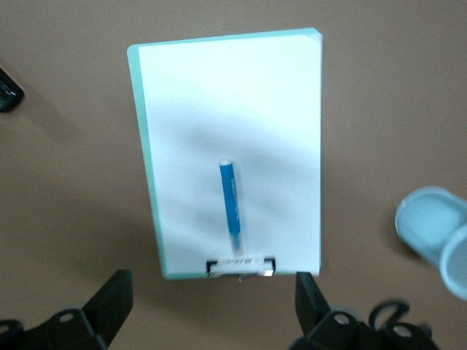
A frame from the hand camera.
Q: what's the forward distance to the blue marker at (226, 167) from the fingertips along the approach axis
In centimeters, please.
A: Approx. 19.1 cm.
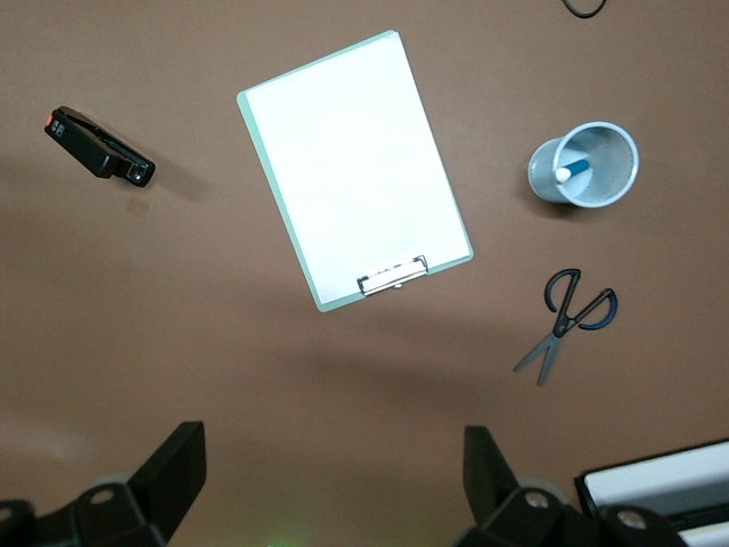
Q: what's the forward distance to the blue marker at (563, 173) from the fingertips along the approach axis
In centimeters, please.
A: Approx. 30.5 cm.
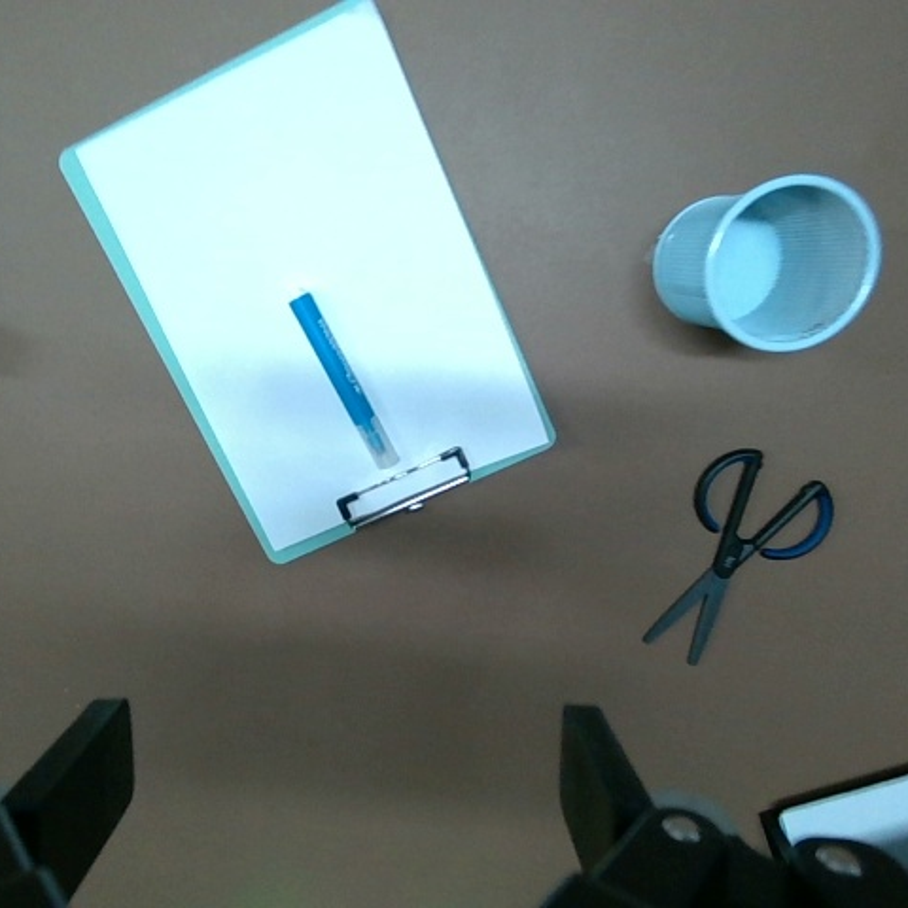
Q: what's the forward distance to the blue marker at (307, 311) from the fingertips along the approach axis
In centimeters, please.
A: Approx. 32.8 cm.
